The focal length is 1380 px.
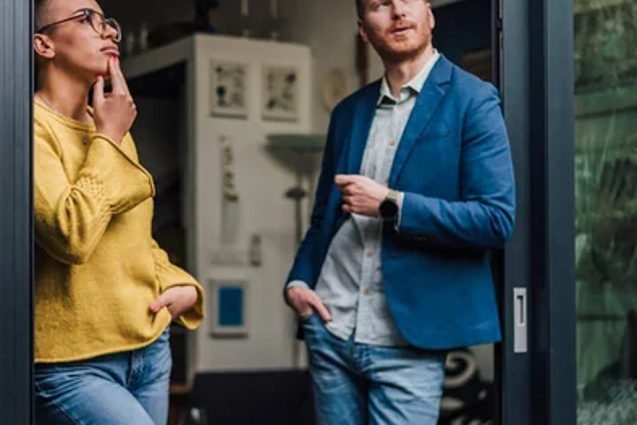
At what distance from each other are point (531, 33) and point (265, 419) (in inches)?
130

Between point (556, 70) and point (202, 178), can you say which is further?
point (202, 178)

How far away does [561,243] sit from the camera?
299 centimetres

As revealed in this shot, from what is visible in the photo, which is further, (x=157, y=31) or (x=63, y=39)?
(x=157, y=31)

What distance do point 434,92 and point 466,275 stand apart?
0.39m

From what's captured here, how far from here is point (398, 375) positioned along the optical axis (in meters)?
2.84

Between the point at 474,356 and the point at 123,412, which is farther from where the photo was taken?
the point at 474,356

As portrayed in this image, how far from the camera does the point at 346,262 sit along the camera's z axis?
2.99m

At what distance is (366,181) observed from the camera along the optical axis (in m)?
2.80

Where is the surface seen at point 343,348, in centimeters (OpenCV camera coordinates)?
(5, 29, 292)

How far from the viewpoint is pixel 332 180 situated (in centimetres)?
312

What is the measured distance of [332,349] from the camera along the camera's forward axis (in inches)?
116

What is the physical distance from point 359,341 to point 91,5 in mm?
890

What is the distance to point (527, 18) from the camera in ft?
9.93

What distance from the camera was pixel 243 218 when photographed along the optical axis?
6902mm

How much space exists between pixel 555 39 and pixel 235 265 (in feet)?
13.3

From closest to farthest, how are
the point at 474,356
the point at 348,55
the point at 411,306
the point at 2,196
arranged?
the point at 2,196 → the point at 411,306 → the point at 474,356 → the point at 348,55

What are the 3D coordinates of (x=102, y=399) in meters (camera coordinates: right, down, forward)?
(-0.37, 0.32, 2.35)

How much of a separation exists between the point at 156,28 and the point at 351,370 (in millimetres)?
4765

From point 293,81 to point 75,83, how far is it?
4.50 metres

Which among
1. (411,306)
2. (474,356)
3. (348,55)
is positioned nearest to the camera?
(411,306)

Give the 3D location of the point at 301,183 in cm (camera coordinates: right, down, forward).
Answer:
(-9, -15, 701)

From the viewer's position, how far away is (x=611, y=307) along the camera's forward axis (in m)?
3.29
